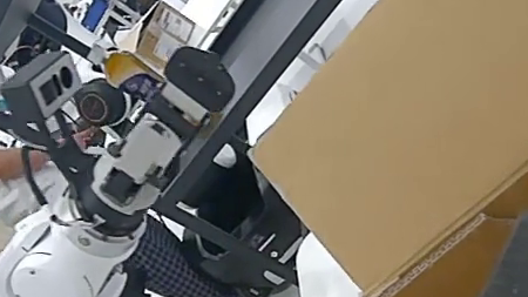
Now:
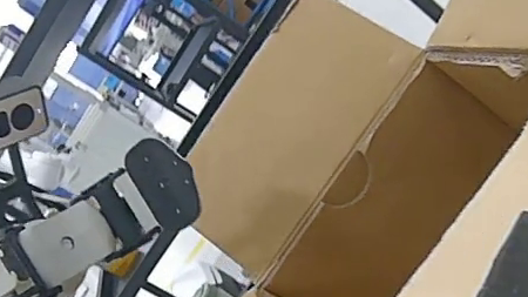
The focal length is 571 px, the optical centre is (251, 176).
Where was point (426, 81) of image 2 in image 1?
out of view
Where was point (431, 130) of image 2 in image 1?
out of view
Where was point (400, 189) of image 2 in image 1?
out of view
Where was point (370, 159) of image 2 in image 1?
out of view
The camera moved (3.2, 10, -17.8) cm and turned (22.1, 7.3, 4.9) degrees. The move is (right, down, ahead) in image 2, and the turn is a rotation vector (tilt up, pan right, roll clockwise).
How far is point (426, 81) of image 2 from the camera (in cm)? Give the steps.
Same point in image 1: out of view, so can't triangulate
Estimated depth ≈ 44.1 cm
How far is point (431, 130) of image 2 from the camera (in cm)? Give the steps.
Same point in image 1: out of view, so can't triangulate
Estimated depth ≈ 45.3 cm
